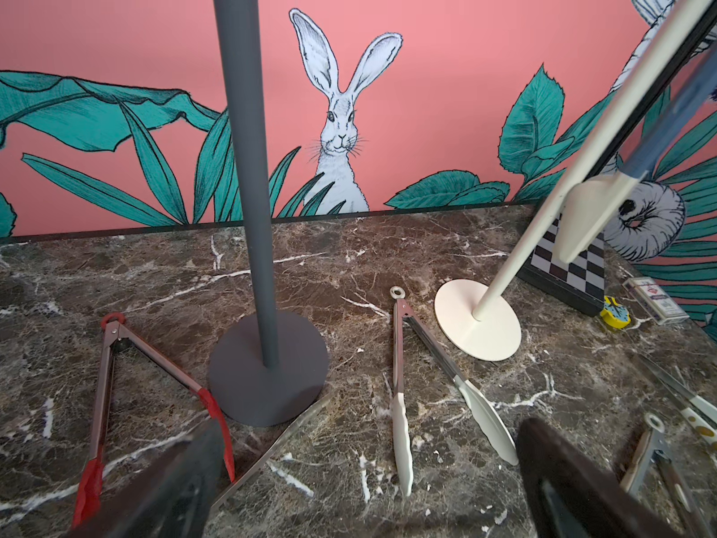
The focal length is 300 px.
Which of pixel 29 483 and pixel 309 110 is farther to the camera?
pixel 309 110

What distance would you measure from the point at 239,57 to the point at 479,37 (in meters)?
0.486

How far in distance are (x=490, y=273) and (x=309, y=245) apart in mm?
331

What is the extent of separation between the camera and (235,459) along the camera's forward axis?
0.310 metres

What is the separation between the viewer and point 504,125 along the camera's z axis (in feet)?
1.983

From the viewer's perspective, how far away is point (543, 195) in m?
0.809

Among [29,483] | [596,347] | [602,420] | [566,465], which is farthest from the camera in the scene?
[596,347]

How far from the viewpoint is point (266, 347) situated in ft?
1.092

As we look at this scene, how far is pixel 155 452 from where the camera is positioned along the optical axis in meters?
0.303

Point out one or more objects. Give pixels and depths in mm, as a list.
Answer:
- dark grey rack (254,186): 189 mm
- table (408,260): 535 mm

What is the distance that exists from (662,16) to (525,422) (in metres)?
0.844

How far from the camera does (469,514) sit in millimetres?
312

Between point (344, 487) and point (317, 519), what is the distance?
34 mm

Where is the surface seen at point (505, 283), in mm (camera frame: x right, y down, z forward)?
(202, 18, 408)

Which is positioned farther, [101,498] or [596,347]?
[596,347]

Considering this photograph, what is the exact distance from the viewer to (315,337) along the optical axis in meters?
0.404

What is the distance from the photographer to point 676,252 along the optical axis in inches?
24.78

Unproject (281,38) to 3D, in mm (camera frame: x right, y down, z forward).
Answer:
(-101, -283, 390)
